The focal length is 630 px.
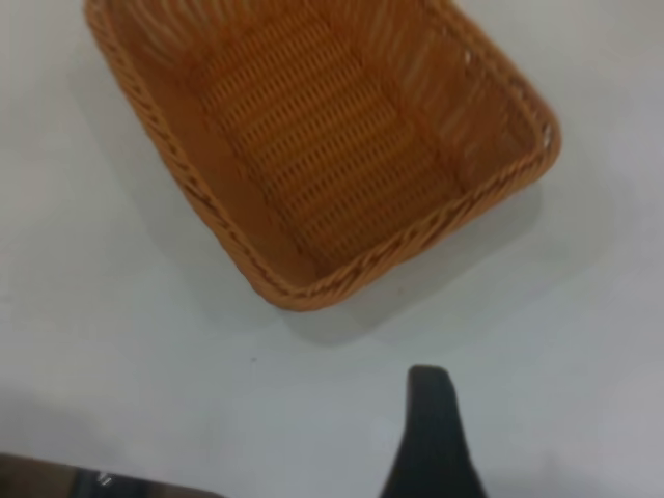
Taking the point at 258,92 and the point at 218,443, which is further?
the point at 258,92

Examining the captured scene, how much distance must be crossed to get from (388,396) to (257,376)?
86 millimetres

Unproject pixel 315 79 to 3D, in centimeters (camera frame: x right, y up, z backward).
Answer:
(-0.8, 13.3, -48.1)

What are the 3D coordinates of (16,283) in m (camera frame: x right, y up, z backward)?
(-0.224, -0.022, -0.459)

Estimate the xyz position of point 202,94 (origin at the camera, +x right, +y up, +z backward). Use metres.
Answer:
(-0.095, 0.122, -0.484)

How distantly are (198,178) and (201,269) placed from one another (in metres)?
0.09

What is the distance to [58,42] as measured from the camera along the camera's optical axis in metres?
0.53

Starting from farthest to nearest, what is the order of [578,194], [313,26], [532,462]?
[313,26]
[578,194]
[532,462]

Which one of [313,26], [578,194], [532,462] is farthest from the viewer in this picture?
[313,26]

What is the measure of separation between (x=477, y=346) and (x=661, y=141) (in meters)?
0.20

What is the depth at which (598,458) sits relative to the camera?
1.239 ft

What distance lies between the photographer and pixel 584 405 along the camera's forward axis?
1.275 ft

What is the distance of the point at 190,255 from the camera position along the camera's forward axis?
45.1 cm

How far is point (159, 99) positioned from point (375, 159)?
0.500 ft

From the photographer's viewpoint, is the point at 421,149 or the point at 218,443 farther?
the point at 421,149

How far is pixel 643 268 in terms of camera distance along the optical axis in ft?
1.36

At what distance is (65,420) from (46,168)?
19.3cm

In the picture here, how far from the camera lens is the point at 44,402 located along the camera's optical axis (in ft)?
1.40

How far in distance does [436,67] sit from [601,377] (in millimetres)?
225

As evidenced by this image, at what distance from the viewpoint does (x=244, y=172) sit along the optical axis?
18.01 inches

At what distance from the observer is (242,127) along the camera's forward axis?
47.2 centimetres

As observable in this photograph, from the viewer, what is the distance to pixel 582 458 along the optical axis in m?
0.38

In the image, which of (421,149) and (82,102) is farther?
(82,102)
